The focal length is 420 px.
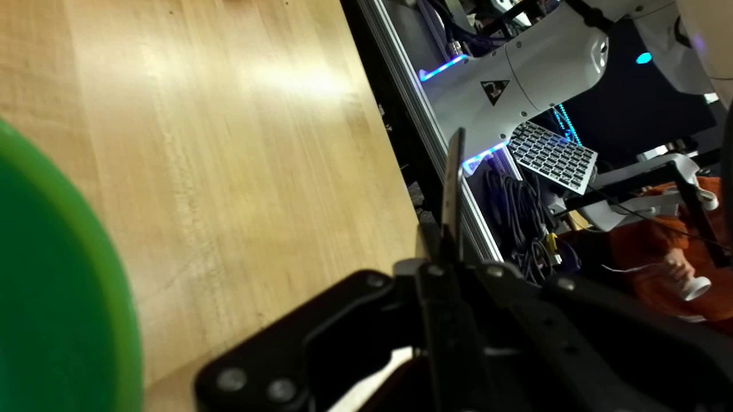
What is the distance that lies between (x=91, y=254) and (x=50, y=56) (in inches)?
3.02

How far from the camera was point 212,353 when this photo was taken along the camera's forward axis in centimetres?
15.4

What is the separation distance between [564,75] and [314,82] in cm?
39.6

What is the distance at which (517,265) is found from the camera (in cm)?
69.8

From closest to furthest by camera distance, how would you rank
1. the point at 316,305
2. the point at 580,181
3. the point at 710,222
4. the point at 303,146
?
the point at 316,305
the point at 303,146
the point at 580,181
the point at 710,222

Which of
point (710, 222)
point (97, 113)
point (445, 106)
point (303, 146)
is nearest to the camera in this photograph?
point (97, 113)

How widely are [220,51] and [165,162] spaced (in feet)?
0.258

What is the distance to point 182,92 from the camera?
7.46 inches

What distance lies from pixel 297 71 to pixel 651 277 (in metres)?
1.312

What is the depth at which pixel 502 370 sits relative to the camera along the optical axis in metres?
0.089

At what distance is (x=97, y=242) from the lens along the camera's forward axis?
135 mm

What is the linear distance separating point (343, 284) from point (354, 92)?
0.216 meters

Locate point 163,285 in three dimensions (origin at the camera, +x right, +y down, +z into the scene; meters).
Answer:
(-0.073, 0.029, 0.150)

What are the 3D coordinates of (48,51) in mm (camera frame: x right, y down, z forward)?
(-114, -55, 151)

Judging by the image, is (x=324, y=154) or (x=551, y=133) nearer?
(x=324, y=154)

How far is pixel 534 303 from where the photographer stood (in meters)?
0.104

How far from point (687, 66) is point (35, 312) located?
0.636 meters

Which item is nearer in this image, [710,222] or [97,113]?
[97,113]

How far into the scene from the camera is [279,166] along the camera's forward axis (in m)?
0.217

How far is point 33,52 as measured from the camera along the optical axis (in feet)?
0.483

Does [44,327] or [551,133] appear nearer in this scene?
[44,327]

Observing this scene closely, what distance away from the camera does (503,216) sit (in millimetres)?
691

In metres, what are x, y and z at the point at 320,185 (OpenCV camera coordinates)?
(-0.026, -0.011, 0.236)
